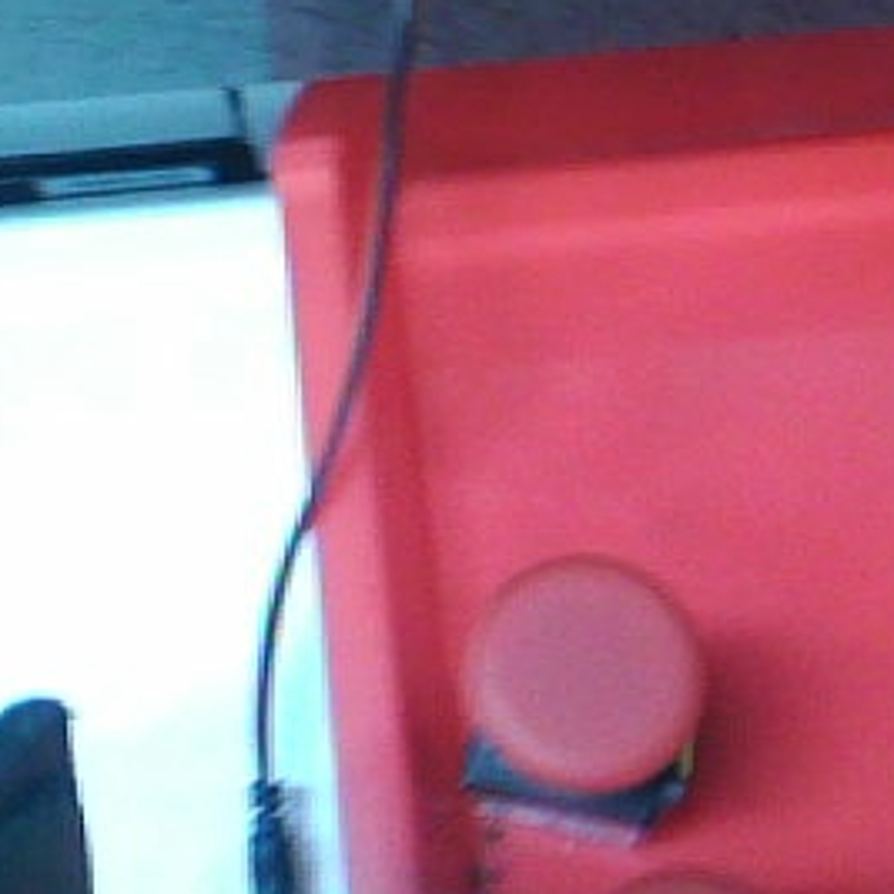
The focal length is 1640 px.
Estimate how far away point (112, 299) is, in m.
0.371
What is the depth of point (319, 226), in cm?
34.6
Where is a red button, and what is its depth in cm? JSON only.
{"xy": [584, 661], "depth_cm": 26.0}
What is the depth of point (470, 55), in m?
0.326
